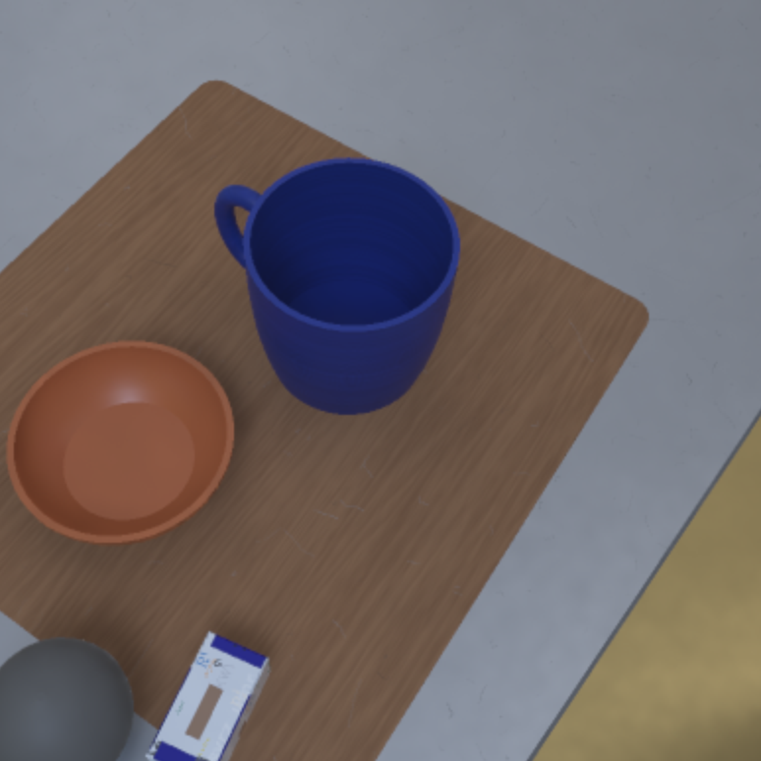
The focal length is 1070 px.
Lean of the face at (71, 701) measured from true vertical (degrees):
68
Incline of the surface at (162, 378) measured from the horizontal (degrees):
49
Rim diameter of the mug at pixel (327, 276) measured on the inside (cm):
8.8
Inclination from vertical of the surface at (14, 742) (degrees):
53
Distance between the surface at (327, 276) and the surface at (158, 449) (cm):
12.4
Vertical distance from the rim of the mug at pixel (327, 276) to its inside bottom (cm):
8.3
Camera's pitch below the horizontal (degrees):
60
